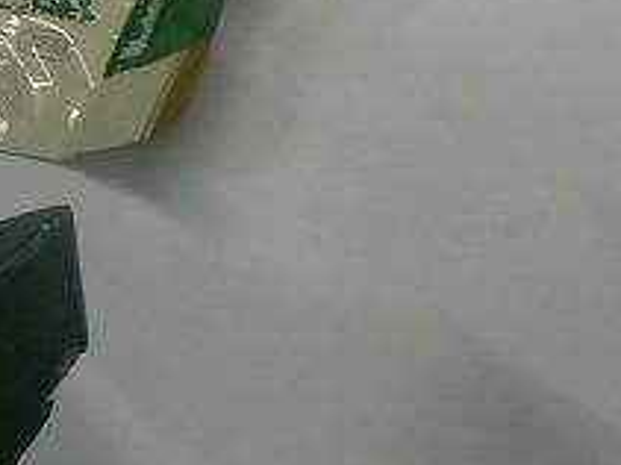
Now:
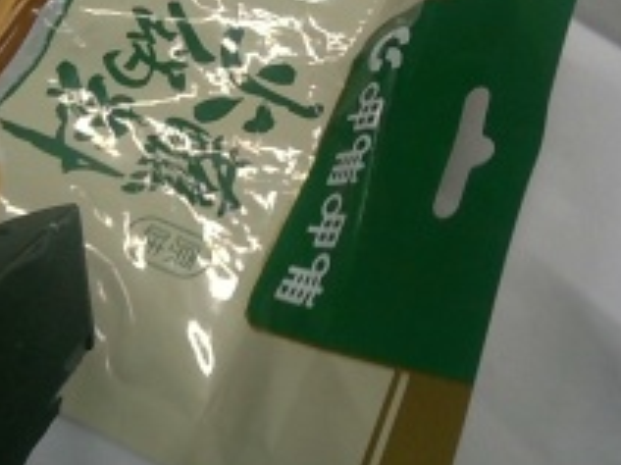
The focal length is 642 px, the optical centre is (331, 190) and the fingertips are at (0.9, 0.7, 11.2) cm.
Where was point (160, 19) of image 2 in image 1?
out of view
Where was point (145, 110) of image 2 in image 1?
out of view
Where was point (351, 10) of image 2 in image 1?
out of view
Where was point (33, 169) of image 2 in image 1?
out of view
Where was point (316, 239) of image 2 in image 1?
[144, 23]
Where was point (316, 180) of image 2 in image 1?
out of view
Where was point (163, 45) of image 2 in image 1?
out of view
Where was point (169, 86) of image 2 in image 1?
out of view
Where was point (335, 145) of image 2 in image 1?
out of view
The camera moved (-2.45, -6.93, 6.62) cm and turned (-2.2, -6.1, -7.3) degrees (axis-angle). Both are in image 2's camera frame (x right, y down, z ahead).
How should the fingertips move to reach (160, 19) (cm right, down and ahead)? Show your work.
Match in image 1: out of view, so can't triangulate
Depth ≈ 14.5 cm
Right of the camera = (x − centre x) × depth ÷ focal length = (160 − 331) × 14.5 ÷ 642 = -3.9 cm
Down from the camera = (y − centre y) × depth ÷ focal length = (19 − 190) × 14.5 ÷ 642 = -3.9 cm
Offset = (right, down, depth) − fingertips = (-3.9, -3.9, 14.5) − (0.9, 0.7, 11.2) = (-4.8, -4.6, 3.3) cm
If I closed now, would that point be between the fingertips? no
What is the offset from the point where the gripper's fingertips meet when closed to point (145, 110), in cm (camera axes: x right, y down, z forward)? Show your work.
Match in image 1: out of view, so can't triangulate
Depth ≈ 13.8 cm
Right of the camera = (x − centre x) × depth ÷ focal length = (145 − 331) × 13.8 ÷ 642 = -4.0 cm
Down from the camera = (y − centre y) × depth ÷ focal length = (110 − 190) × 13.8 ÷ 642 = -1.7 cm
Offset = (right, down, depth) − fingertips = (-4.0, -1.7, 13.8) − (0.9, 0.7, 11.2) = (-4.9, -2.4, 2.6) cm
If I closed now, would that point be between the fingertips? no
